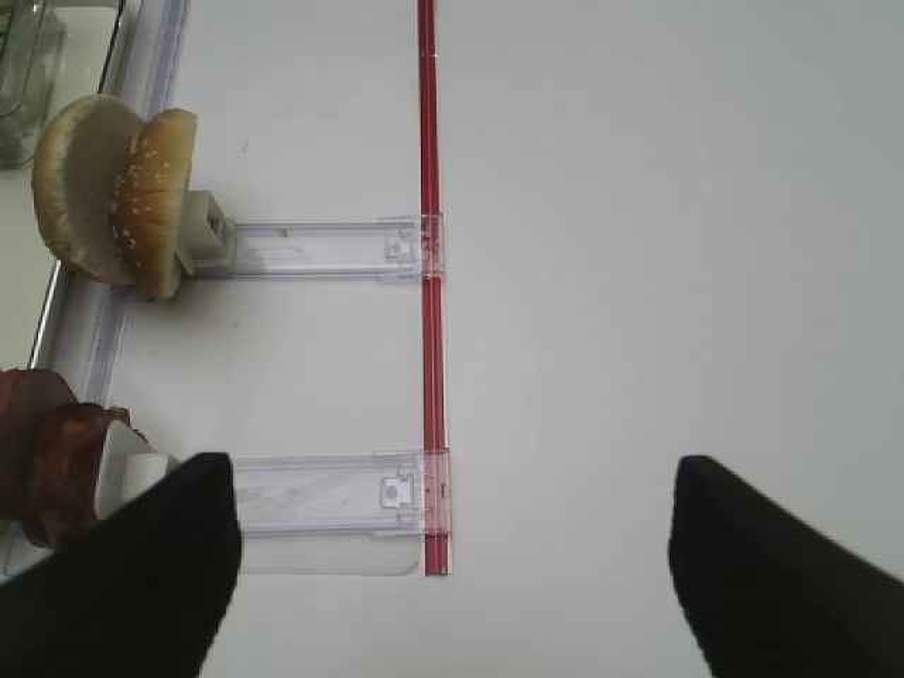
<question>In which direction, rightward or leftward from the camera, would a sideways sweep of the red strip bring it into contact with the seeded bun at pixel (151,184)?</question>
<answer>Leftward.</answer>
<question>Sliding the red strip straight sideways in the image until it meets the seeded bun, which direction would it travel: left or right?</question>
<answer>Left.</answer>
